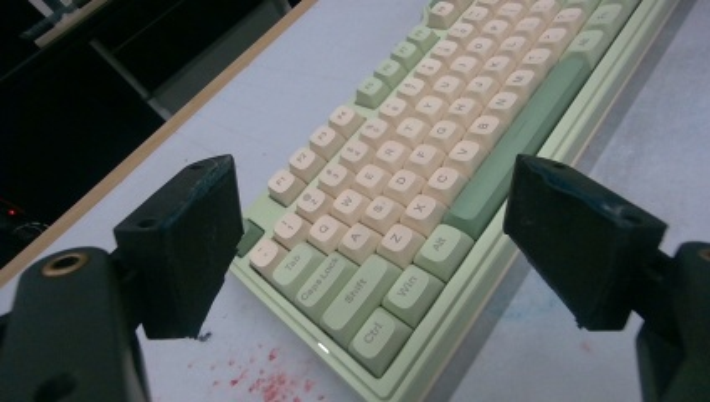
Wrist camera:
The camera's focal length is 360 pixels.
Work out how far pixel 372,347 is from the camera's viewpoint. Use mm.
The depth is 142 mm.
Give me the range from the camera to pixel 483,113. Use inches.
Its depth is about 7.8 in.
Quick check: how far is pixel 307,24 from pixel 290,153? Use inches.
roughly 9.4 in
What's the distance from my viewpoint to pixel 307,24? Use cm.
About 45.0 cm.
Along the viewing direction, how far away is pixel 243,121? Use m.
The camera is 0.363 m from pixel 243,121.
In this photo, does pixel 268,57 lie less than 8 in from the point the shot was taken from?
no
